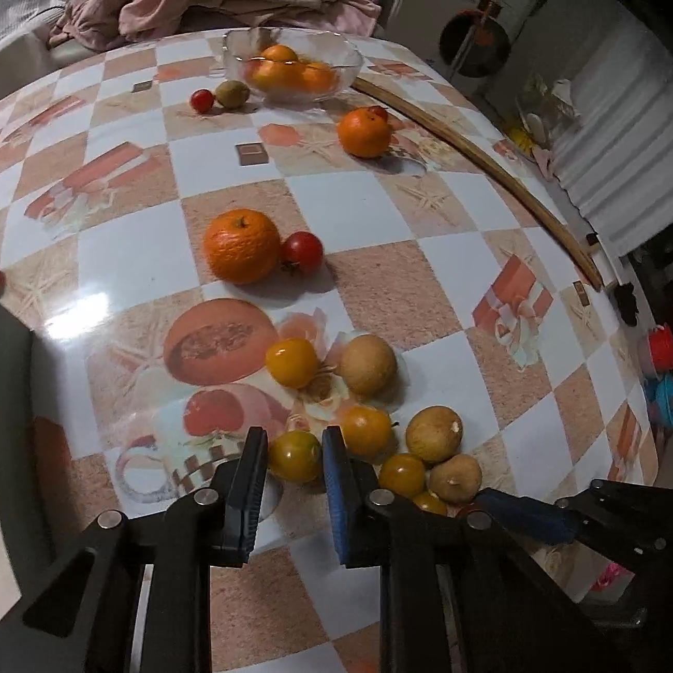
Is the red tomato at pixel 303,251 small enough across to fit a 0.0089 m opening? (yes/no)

No

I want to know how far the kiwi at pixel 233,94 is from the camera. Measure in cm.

18.3 cm

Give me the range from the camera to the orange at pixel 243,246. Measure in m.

0.128 m

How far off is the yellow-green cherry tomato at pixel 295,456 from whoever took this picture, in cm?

11.4 cm

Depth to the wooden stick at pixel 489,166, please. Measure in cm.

21.7 cm

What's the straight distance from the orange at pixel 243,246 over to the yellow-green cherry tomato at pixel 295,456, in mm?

87 mm

